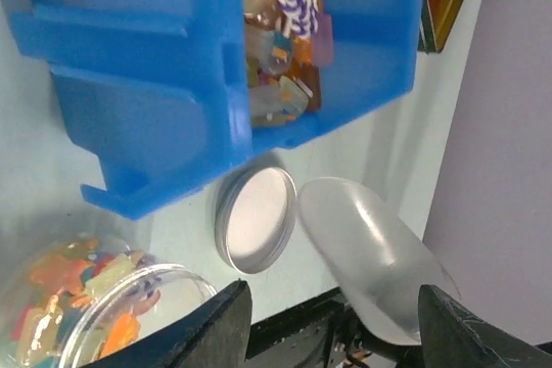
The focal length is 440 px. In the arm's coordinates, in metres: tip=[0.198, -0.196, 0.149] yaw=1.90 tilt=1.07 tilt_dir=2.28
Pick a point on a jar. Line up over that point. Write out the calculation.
Jar: pixel (130, 294)
Spot straight below the gripper: (75, 195)
Error right in the image ≈ -0.019 m (as if seen from straight overhead; perspective puts the point's pixel right of the landing spot)
Error up in the image ≈ -0.026 m
Image right, in the arm's axes = (cos(yaw), sin(yaw)) = (cos(1.90), sin(1.90)) = (-0.323, 0.946)
Image up, in the arm's axes = (-sin(yaw), cos(yaw)) = (-0.946, -0.323)
Move = error right × image right + error up × image up = -0.019 × (-0.323, 0.946) + (-0.026) × (-0.946, -0.323) = (0.031, -0.010) m
Target = tip + move = (0.198, -0.196) + (0.031, -0.010) = (0.229, -0.206) m
Length of the move = √(0.031² + (-0.010)²) = 0.033 m
Lined up before moving (within 0.02 m)? 0.033 ≥ 0.02, so no
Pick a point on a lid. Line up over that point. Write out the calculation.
Lid: pixel (259, 194)
Spot straight below the gripper: (75, 195)
Error right in the image ≈ 0.129 m
Error up in the image ≈ -0.055 m
Image right, in the arm's axes = (cos(yaw), sin(yaw)) = (cos(1.90), sin(1.90)) = (-0.323, 0.946)
Image up, in the arm's axes = (-sin(yaw), cos(yaw)) = (-0.946, -0.323)
Move = error right × image right + error up × image up = 0.129 × (-0.323, 0.946) + (-0.055) × (-0.946, -0.323) = (0.010, 0.140) m
Target = tip + move = (0.198, -0.196) + (0.010, 0.140) = (0.208, -0.056) m
Length of the move = √(0.010² + 0.140²) = 0.140 m
Lined up before moving (within 0.02 m)? 0.140 ≥ 0.02, so no
